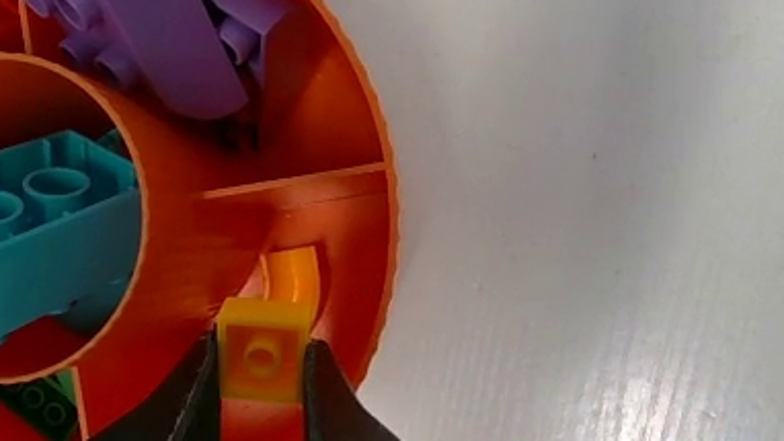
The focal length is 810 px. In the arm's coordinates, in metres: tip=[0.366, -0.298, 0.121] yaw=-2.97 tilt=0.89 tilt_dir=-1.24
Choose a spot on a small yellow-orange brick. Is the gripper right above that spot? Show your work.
Small yellow-orange brick: at (263, 347)
Going straight down, the gripper lands at: (262, 352)
Offset right in the image ≈ 0.001 m
Offset up in the image ≈ 0.001 m
Image right, in the arm's axes = (cos(yaw), sin(yaw)) = (cos(-2.97), sin(-2.97)) = (-0.985, -0.171)
Image up, in the arm's axes = (-sin(yaw), cos(yaw)) = (0.171, -0.985)
Move = offset right × image right + offset up × image up = 0.001 × (-0.985, -0.171) + 0.001 × (0.171, -0.985) = (-0.001, -0.001) m
Goal = tip + move = (0.366, -0.298) + (-0.001, -0.001) = (0.365, -0.299) m
Distance to move = √((-0.001)² + (-0.001)²) = 0.001 m
Lined up (within 0.02 m)? 0.001 < 0.02, so yes
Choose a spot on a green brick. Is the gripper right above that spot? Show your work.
Green brick: at (42, 407)
Going straight down, the gripper lands at: (262, 352)
Offset right in the image ≈ -0.081 m
Offset up in the image ≈ -0.028 m
Image right, in the arm's axes = (cos(yaw), sin(yaw)) = (cos(-2.97), sin(-2.97)) = (-0.985, -0.171)
Image up, in the arm's axes = (-sin(yaw), cos(yaw)) = (0.171, -0.985)
Move = offset right × image right + offset up × image up = -0.081 × (-0.985, -0.171) + (-0.028) × (0.171, -0.985) = (0.075, 0.041) m
Goal = tip + move = (0.366, -0.298) + (0.075, 0.041) = (0.441, -0.257) m
Distance to move = √(0.075² + 0.041²) = 0.085 m
Lined up (within 0.02 m)? 0.085 ≥ 0.02, so no
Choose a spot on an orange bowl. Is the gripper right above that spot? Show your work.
Orange bowl: at (360, 273)
Going straight down, the gripper lands at: (262, 352)
Offset right in the image ≈ 0.013 m
Offset up in the image ≈ 0.013 m
Image right, in the arm's axes = (cos(yaw), sin(yaw)) = (cos(-2.97), sin(-2.97)) = (-0.985, -0.171)
Image up, in the arm's axes = (-sin(yaw), cos(yaw)) = (0.171, -0.985)
Move = offset right × image right + offset up × image up = 0.013 × (-0.985, -0.171) + 0.013 × (0.171, -0.985) = (-0.011, -0.015) m
Goal = tip + move = (0.366, -0.298) + (-0.011, -0.015) = (0.355, -0.313) m
Distance to move = √((-0.011)² + (-0.015)²) = 0.019 m
Lined up (within 0.02 m)? 0.019 < 0.02, so yes
